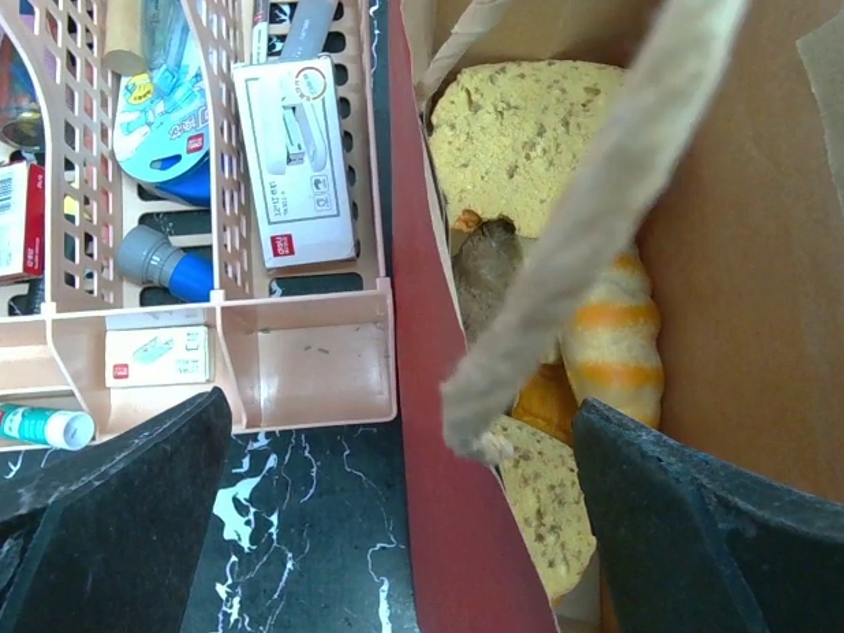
1. quick check: the fake bread seen at (538, 472) left or right of the tool tip
right
2. how far forward must the claw go to be level with the fake bread seen at (538, 472)
Measure in mm. Number only.
60
